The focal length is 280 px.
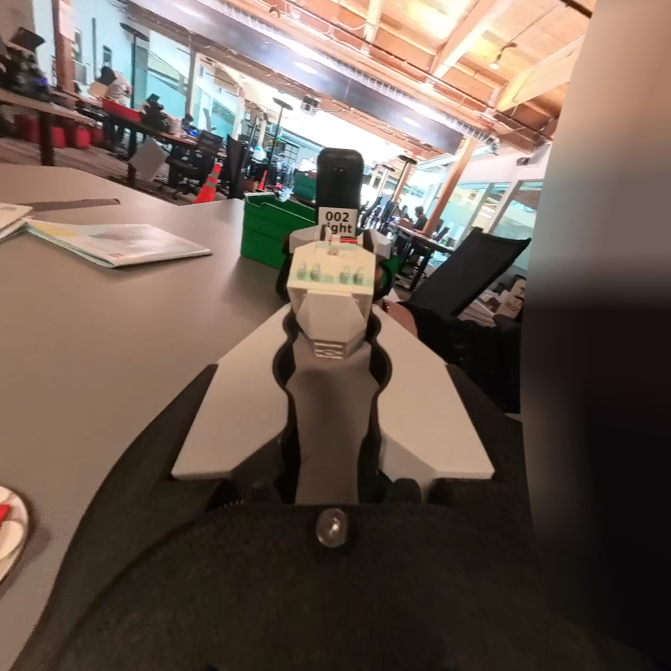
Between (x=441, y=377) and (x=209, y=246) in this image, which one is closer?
(x=441, y=377)

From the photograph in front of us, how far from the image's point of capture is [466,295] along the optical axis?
896mm

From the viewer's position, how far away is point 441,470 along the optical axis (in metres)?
0.063

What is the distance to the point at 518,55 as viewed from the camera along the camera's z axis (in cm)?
387.0

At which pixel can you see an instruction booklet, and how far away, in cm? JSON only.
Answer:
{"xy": [120, 243], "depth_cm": 36.4}

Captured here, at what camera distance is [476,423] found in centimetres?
7.4

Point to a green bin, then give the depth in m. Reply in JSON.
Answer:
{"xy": [268, 232], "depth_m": 0.485}

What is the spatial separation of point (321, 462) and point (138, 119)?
4.947m

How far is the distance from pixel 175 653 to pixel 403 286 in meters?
4.863

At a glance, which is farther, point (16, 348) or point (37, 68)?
point (37, 68)

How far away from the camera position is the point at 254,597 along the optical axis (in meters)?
0.042

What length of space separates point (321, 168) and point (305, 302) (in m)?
0.209

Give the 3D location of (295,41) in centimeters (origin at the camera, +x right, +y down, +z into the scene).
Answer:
(-64.6, -470.9, 450.2)

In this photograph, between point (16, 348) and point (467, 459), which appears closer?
point (467, 459)

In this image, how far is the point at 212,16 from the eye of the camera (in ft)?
14.971

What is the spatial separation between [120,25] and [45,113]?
13.675 feet

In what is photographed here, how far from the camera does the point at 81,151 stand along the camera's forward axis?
14.161 feet

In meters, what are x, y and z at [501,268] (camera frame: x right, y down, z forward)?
(0.491, -0.199, 0.833)

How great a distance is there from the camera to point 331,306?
0.356 feet

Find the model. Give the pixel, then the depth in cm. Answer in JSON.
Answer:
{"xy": [337, 178], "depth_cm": 26.8}
